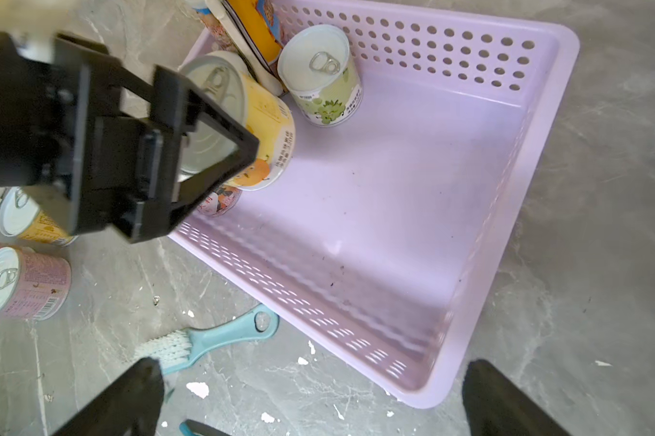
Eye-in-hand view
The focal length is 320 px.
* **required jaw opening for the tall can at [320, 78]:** 2.7 in.
